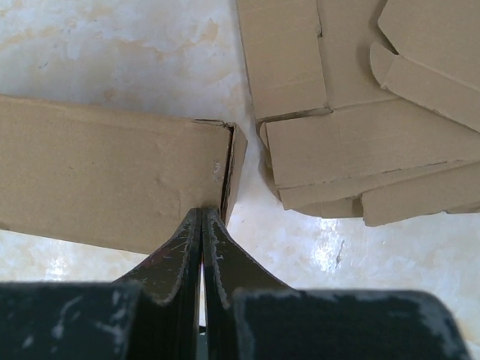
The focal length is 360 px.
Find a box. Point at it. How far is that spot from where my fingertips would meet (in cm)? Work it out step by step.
Where the fingertips would meet: at (202, 214), depth ≈ 14.9 cm
Box: at (89, 175), depth ≈ 15.2 cm
Ahead = object depth − fingertip depth = 15.2 − 14.9 = 0.3 cm
Right of the fingertips ≈ -4.8 cm
Down from the fingertips ≈ -1.6 cm
Total distance = √(ahead² + right² + down²) = √(0.3² + (-4.8)² + (-1.6)²) = 5.1 cm
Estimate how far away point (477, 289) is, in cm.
30.8
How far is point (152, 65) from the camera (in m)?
0.33
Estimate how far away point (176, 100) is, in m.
0.33
